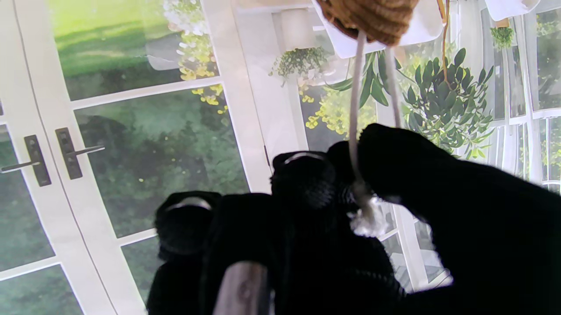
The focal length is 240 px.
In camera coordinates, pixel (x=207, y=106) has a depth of 15 inches.
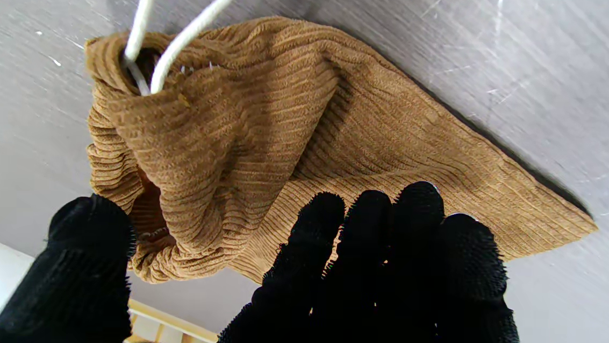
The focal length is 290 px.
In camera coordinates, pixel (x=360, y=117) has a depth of 5 inches.
